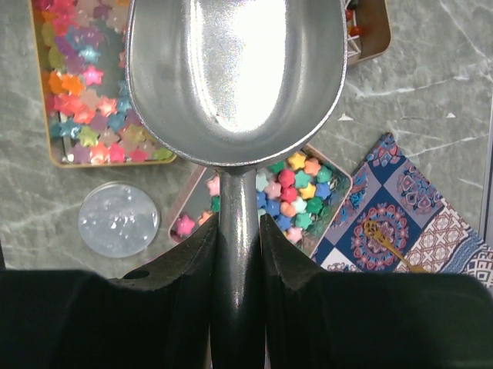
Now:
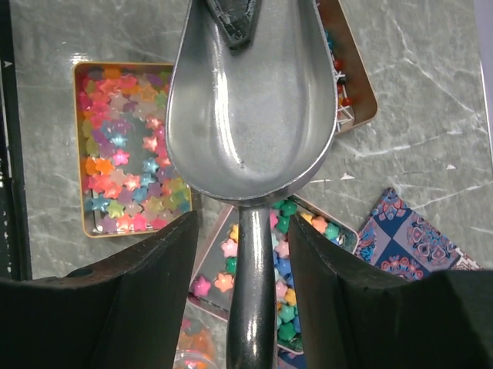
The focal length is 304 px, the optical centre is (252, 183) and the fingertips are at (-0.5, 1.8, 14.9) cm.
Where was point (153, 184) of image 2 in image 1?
[132, 111]
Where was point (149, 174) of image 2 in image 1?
[126, 99]
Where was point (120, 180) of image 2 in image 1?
[93, 103]
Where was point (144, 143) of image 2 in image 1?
[120, 60]
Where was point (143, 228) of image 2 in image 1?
[121, 160]
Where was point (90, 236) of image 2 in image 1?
[59, 165]
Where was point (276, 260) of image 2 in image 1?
[265, 203]
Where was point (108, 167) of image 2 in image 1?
[78, 86]
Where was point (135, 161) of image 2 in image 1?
[110, 81]
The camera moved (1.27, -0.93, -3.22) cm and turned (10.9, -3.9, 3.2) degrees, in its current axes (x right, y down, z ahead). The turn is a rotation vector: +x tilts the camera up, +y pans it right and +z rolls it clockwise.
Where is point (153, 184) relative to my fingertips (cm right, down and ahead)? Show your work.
In image 1: (132, 111)
Lens distortion: small
Corrected for the turn = (132, 111) rotated by (-10.9, 3.9, -3.2) degrees = (156, 177)
Shift in y = 177 - 184 = -7 px, too small to triangulate
Depth ≈ 36.9 cm
Right of the camera = (x - centre x) × depth / focal length = (153 - 252) × 36.9 / 304 = -12.0 cm
Down from the camera = (y - centre y) × depth / focal length = (184 - 183) × 36.9 / 304 = 0.1 cm
Offset = (right, down, depth) - fingertips = (-12.0, 0.1, 36.9) - (-0.5, 1.8, 14.9) = (-11.5, -1.7, 22.0) cm
Between the fingers? no
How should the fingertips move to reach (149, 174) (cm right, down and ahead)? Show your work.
In image 1: (126, 99)
Lens distortion: small
Corrected for the turn = (126, 99) rotated by (-10.9, 3.9, -3.2) degrees = (150, 166)
Shift in y = 166 - 174 = -8 px, too small to triangulate
Depth ≈ 36.9 cm
Right of the camera = (x - centre x) × depth / focal length = (149 - 252) × 36.9 / 304 = -12.5 cm
Down from the camera = (y - centre y) × depth / focal length = (174 - 183) × 36.9 / 304 = -1.1 cm
Offset = (right, down, depth) - fingertips = (-12.5, -1.1, 36.9) - (-0.5, 1.8, 14.9) = (-12.0, -2.9, 22.0) cm
Between the fingers? no
